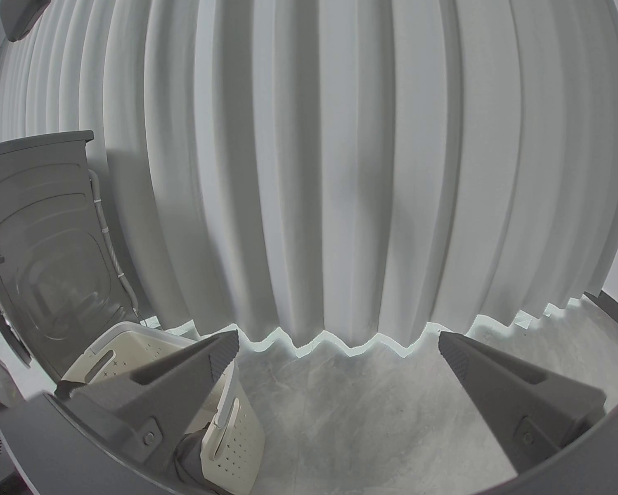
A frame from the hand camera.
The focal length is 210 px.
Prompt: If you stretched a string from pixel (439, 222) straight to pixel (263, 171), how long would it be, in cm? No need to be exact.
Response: 52

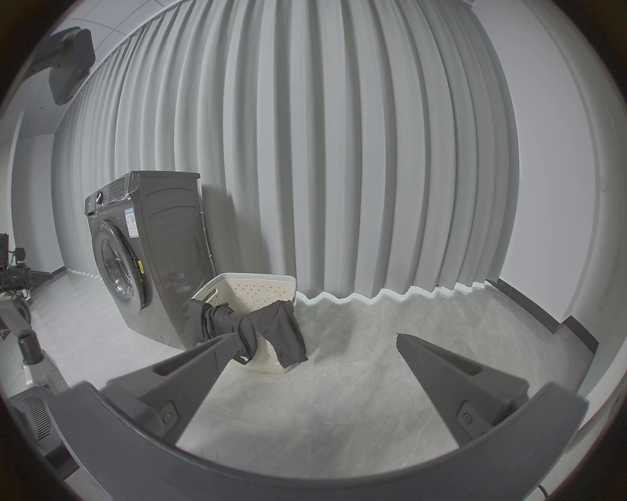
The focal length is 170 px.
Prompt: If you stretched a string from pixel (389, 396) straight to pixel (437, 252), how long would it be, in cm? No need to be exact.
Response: 91

